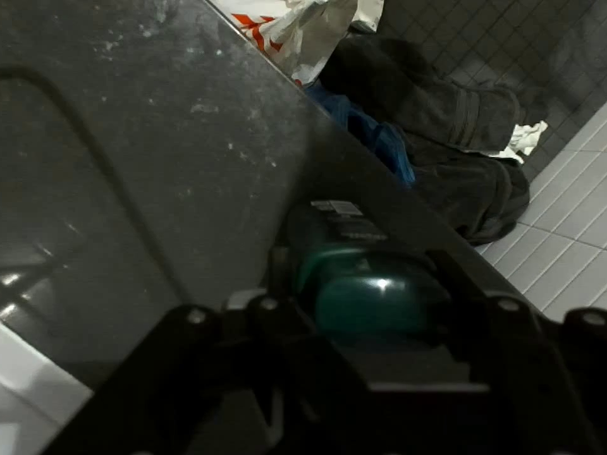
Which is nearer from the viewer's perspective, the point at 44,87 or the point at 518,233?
the point at 44,87

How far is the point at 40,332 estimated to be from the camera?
0.26 m

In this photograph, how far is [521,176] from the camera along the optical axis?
1215 millimetres

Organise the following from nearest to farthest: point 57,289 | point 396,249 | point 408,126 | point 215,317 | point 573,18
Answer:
point 215,317
point 396,249
point 57,289
point 408,126
point 573,18

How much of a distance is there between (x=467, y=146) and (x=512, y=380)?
44.71 inches

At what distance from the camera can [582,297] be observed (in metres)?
0.88

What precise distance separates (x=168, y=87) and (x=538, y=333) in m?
0.20

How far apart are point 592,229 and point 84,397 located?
1.01m

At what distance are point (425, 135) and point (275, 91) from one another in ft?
3.12

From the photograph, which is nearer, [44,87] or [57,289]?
[44,87]

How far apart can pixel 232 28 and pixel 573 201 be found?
42.03 inches

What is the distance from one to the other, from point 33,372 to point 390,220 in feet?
0.71

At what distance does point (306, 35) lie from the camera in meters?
0.94

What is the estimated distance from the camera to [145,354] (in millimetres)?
100

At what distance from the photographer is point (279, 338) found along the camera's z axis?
0.10 m

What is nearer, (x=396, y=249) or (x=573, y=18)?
(x=396, y=249)

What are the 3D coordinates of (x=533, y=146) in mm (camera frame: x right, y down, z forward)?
(591, -209, 1234)

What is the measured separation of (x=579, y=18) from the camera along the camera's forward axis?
1230mm

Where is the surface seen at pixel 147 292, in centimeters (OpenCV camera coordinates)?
(-9.0, 3.7, 26.2)

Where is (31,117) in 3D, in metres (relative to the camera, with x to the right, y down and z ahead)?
(-0.142, -0.058, 0.235)

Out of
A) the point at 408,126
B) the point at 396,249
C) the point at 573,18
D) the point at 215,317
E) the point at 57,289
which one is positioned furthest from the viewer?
the point at 573,18

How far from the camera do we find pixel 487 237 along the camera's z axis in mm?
1203

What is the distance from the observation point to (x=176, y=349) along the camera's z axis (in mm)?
102
